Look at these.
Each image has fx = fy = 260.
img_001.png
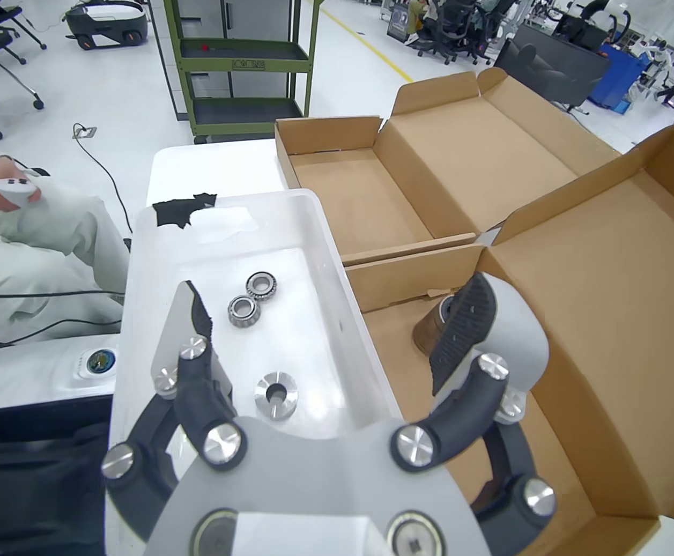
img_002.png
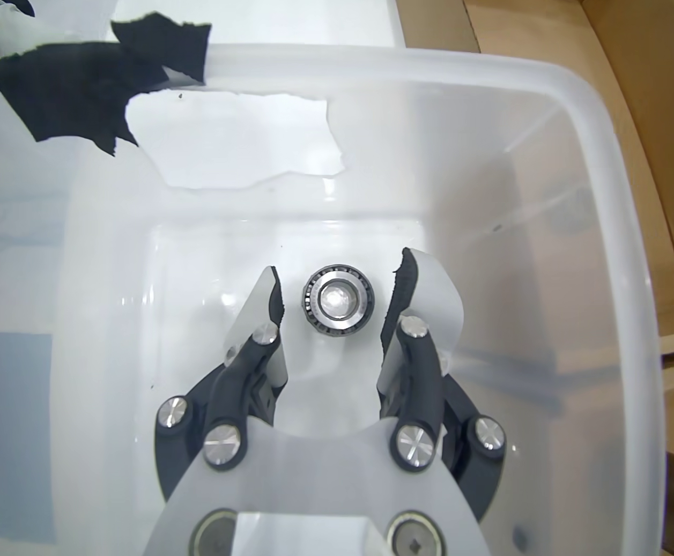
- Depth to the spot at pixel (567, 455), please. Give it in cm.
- 7.6 cm
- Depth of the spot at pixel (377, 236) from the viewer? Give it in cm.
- 15.9 cm
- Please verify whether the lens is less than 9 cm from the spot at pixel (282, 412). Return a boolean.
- False
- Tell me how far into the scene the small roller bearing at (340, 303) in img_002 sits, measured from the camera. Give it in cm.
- 14.6 cm
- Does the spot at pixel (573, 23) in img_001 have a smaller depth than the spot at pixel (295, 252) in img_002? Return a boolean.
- False
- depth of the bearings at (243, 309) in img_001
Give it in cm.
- 31.1 cm
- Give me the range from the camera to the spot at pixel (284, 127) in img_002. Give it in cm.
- 8.3 cm
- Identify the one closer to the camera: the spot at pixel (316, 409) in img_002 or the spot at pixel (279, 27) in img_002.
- The spot at pixel (316, 409) in img_002
